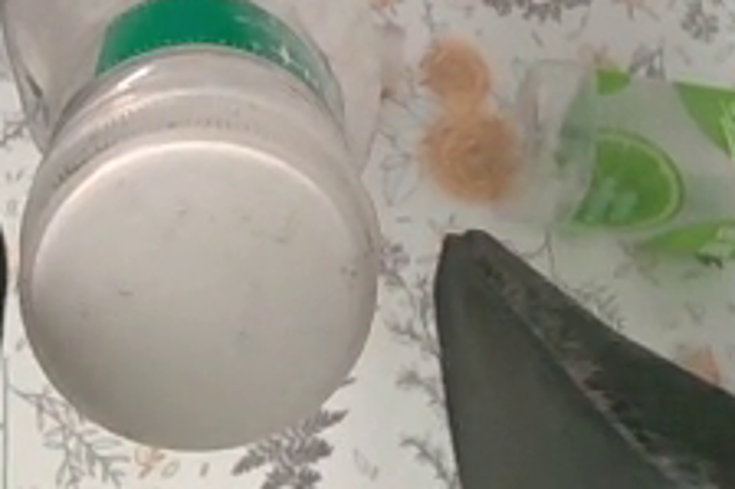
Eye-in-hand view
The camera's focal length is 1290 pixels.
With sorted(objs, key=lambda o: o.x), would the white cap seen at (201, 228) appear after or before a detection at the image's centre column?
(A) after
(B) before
B
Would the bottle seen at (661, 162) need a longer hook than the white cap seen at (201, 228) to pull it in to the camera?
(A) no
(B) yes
B
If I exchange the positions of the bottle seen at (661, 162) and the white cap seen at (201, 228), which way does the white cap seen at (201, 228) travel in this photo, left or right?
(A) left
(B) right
B
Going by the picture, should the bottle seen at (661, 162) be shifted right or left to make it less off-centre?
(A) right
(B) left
B
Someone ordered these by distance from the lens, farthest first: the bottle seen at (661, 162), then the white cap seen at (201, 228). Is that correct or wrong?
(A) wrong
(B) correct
B
